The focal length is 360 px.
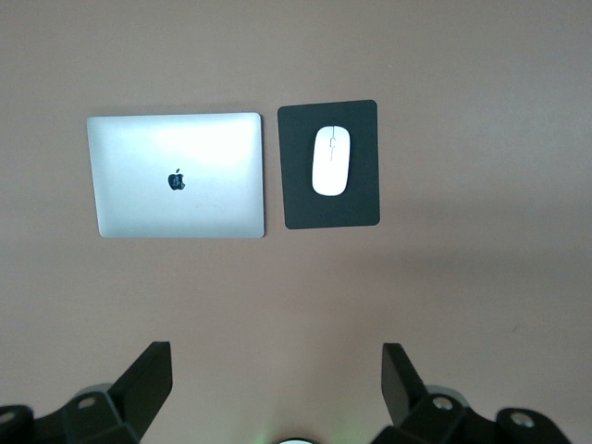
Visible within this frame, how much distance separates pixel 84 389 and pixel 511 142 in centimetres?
91.9

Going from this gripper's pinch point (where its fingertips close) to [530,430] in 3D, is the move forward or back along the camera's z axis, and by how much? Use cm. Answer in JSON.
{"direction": "back", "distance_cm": 7.3}

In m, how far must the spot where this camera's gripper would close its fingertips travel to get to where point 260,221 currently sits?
0.47

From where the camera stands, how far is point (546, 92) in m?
0.56

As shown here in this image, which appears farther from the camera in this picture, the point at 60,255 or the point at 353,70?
the point at 60,255

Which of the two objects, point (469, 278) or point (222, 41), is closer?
point (222, 41)

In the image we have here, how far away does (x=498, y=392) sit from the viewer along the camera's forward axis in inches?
26.08

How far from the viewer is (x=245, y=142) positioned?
1.965 feet

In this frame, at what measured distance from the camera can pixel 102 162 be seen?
24.70 inches

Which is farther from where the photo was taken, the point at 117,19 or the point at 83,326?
the point at 83,326

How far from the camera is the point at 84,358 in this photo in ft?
2.31

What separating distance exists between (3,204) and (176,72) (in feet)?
1.34

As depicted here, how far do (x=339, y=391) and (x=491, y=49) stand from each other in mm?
647

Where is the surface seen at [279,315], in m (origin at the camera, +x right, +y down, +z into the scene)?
(-0.035, 0.166, 0.662)

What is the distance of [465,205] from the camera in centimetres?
60.5

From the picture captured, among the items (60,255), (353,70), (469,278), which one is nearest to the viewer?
(353,70)

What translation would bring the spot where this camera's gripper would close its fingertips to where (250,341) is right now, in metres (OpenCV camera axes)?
(-0.081, 0.156, 0.511)

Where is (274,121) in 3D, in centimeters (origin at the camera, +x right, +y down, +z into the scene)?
(-4.1, -17.4, 59.9)

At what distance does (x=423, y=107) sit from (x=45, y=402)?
0.92m

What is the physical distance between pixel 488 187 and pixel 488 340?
279mm

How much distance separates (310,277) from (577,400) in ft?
1.78

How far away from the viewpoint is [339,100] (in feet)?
1.92

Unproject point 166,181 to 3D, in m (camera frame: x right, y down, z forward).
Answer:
(-0.230, -0.077, 0.623)

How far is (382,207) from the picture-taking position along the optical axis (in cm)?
61.4

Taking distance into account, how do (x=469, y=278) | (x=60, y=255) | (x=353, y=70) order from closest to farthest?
(x=353, y=70) → (x=469, y=278) → (x=60, y=255)

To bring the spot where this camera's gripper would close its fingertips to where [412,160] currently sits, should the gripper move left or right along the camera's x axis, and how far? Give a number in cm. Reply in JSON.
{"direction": "right", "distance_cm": 19.9}

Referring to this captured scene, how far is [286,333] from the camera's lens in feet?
2.19
